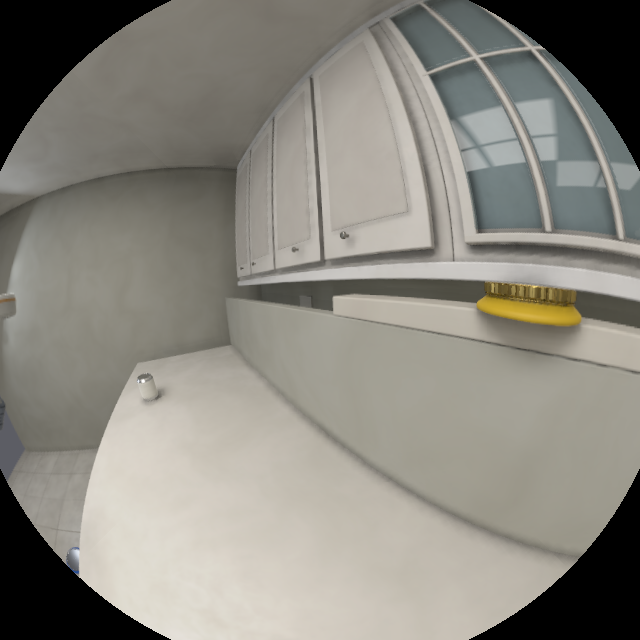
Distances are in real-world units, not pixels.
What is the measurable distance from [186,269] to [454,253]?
1.983m

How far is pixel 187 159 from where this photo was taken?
128.4cm

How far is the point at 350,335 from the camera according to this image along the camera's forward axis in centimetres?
50.9

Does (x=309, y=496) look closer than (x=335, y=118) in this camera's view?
Yes

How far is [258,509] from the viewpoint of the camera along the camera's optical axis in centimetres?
36.5

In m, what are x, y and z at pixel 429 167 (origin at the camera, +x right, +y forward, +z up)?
(0.259, 0.365, 0.361)

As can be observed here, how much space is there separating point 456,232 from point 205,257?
6.433 feet

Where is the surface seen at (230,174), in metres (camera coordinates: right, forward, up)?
(-0.918, 1.688, 1.492)

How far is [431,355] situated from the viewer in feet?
1.109

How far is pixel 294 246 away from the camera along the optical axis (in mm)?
854

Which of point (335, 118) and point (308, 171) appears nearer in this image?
point (335, 118)

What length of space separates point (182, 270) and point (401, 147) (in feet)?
6.241

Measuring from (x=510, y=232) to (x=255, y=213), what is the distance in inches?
50.79

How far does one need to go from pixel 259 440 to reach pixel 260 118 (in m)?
1.931

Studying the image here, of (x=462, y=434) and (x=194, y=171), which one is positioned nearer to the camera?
(x=462, y=434)

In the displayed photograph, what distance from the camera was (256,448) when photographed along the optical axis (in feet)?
1.970

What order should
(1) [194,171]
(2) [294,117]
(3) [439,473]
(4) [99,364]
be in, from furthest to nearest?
(1) [194,171], (4) [99,364], (2) [294,117], (3) [439,473]

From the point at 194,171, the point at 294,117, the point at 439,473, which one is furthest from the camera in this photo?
the point at 194,171

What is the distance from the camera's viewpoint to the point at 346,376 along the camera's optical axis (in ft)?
1.785

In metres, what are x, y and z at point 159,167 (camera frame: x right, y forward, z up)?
(-1.523, 1.229, 1.447)

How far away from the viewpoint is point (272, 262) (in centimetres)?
105.5

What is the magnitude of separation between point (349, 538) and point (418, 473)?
221 millimetres

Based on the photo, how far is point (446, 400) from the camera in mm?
317
